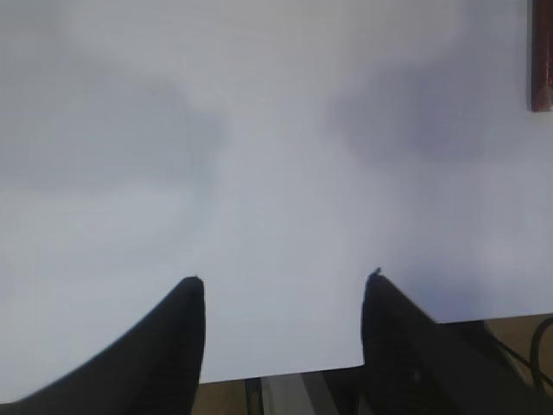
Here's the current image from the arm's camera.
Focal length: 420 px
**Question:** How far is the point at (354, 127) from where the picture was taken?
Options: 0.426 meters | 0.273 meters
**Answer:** 0.273 meters

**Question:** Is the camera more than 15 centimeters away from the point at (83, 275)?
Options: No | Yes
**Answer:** Yes

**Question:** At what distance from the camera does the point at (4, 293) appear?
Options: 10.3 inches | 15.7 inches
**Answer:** 10.3 inches

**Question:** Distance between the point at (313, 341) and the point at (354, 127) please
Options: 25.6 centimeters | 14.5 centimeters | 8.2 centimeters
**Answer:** 14.5 centimeters

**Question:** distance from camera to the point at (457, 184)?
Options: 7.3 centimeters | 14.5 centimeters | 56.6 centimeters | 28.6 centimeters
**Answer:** 28.6 centimeters

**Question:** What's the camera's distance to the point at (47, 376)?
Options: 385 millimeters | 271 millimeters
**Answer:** 271 millimeters

